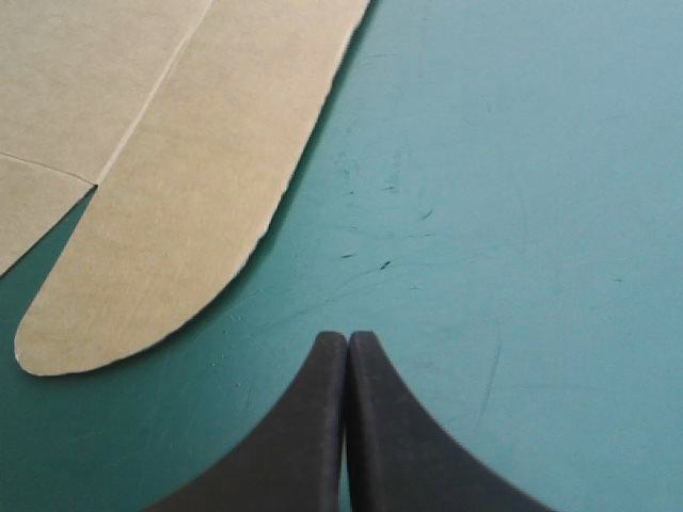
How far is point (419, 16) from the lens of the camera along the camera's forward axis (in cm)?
30.8

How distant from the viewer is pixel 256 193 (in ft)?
0.872

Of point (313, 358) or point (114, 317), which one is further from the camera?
point (114, 317)

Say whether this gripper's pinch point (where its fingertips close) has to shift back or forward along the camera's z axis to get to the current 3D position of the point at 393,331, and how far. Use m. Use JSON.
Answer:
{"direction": "forward", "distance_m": 0.111}

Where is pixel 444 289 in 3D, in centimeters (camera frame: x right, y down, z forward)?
(4.7, 2.7, 24.0)

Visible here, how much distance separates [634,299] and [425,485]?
0.673ft

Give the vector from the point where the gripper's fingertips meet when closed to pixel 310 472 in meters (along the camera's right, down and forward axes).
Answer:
(-0.005, -0.002, -0.055)

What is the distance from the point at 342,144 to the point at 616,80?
14.8 centimetres

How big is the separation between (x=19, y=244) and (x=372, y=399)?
239 mm

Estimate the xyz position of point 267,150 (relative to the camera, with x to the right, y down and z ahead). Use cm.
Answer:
(-3.8, -4.2, 27.5)

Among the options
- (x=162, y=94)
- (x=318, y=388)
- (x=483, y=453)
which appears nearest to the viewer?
(x=318, y=388)

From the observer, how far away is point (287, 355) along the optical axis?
23.4 centimetres

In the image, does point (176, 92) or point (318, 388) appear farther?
point (176, 92)

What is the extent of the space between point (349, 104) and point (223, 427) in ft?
0.565

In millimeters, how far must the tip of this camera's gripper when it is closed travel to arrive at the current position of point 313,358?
22

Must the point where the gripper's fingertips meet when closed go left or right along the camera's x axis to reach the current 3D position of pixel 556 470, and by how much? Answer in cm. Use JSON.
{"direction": "right", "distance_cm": 8.3}

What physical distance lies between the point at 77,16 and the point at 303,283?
220 mm

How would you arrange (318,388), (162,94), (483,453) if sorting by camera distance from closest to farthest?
(318,388), (483,453), (162,94)

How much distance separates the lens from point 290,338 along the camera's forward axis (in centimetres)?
23.7

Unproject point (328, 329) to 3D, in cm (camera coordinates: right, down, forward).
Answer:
(-0.6, 4.4, 23.7)

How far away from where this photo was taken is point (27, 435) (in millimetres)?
226

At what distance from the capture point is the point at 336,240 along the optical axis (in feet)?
0.829

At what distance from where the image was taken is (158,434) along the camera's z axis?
0.223m

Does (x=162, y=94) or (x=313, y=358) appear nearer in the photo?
(x=313, y=358)

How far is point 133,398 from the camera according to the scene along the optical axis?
0.230 m

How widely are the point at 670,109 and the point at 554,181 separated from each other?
75 millimetres

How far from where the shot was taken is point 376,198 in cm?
26.0
